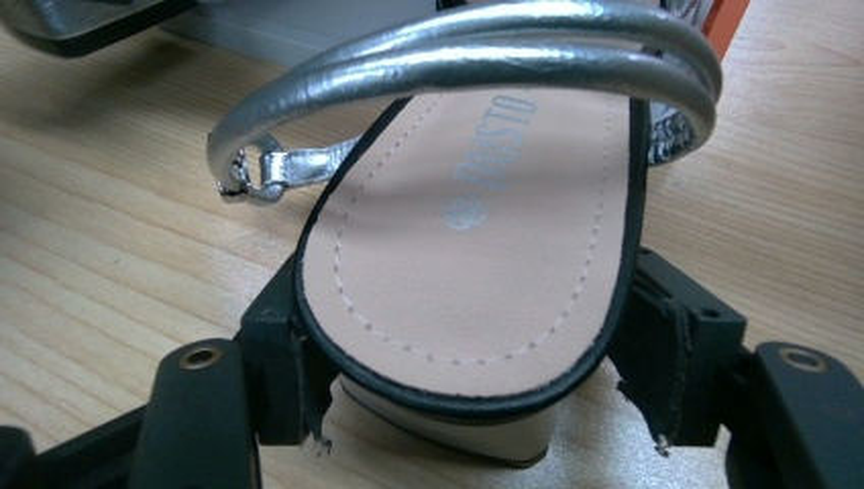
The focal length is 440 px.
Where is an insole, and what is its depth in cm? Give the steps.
Location: (459, 261)
Edges: (310, 230), (619, 249)
Apparent size = sqrt((619 - 310)^2 + (249 - 230)^2) = 310 px
Physical size ≈ 4.4 cm
Distance from the camera = focal length * physical size / apparent size = 440 * 4.4 / 310 = 6.2 cm
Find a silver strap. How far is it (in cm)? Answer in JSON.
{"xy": [367, 68], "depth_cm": 4.9}
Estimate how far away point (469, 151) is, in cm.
7.2
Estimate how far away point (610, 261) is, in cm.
5.9
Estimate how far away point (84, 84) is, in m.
0.177
